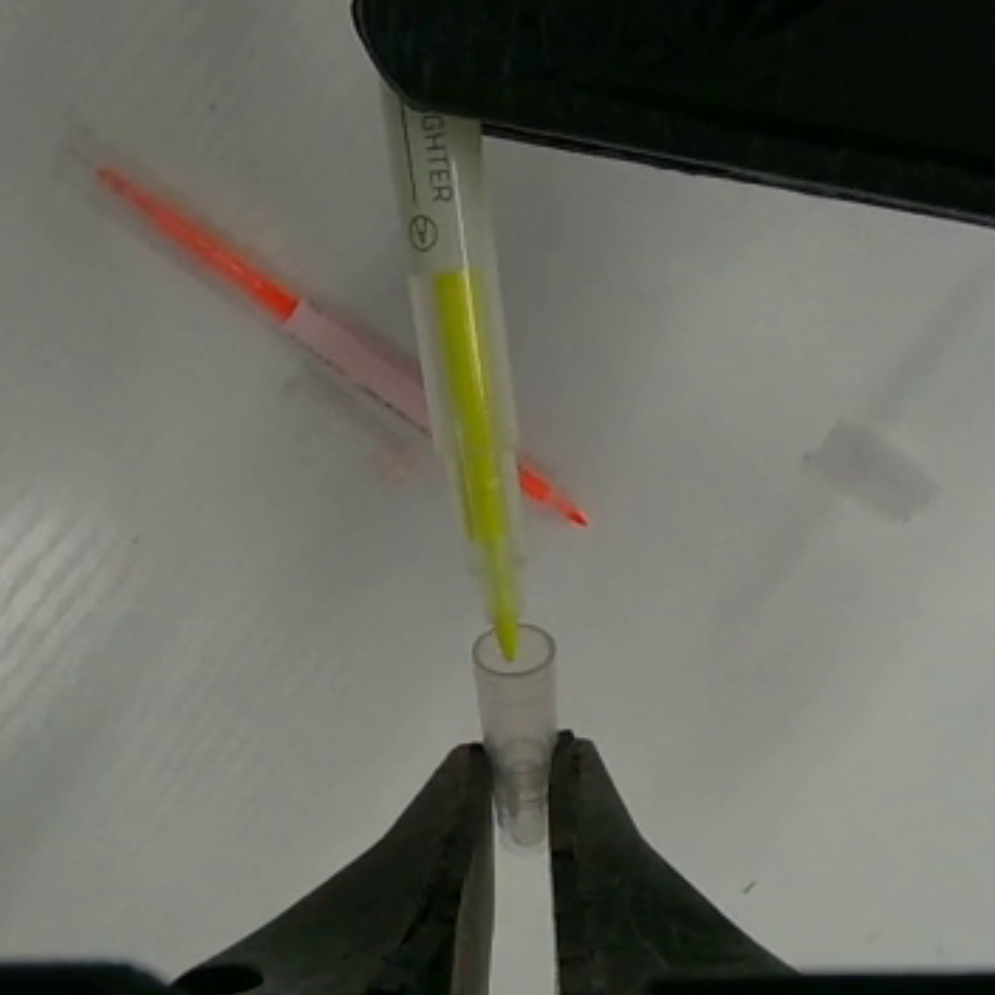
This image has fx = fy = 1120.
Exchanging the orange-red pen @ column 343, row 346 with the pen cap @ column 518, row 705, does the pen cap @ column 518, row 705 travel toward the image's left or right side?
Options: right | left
left
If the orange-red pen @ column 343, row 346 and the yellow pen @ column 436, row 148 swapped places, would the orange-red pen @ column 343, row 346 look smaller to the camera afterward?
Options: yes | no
no
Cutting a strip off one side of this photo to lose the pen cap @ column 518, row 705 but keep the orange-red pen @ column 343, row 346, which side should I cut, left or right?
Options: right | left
right
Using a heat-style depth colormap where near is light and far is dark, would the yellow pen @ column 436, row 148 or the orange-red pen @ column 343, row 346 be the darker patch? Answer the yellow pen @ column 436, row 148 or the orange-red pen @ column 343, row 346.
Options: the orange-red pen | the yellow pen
the orange-red pen
